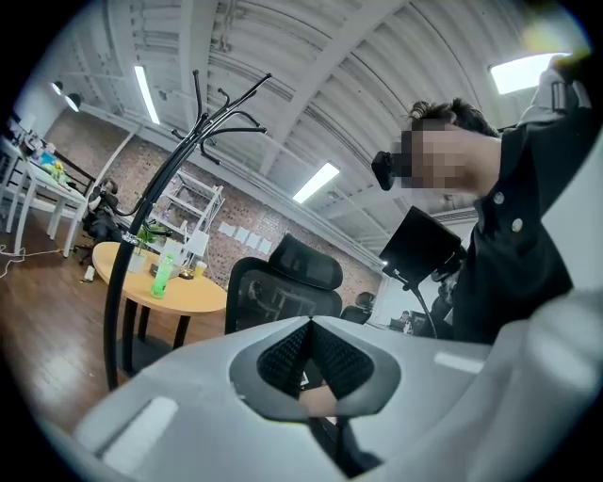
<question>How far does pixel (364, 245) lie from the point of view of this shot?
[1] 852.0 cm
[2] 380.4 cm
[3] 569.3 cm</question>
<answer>2</answer>
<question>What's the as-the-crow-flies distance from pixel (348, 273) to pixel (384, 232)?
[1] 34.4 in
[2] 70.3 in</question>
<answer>2</answer>
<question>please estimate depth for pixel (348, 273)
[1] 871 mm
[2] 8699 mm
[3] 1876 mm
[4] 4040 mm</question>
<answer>4</answer>
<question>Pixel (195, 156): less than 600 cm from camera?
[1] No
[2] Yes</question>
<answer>2</answer>
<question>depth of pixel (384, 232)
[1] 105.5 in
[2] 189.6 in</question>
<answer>1</answer>
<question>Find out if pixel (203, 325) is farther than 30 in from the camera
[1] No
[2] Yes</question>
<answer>2</answer>
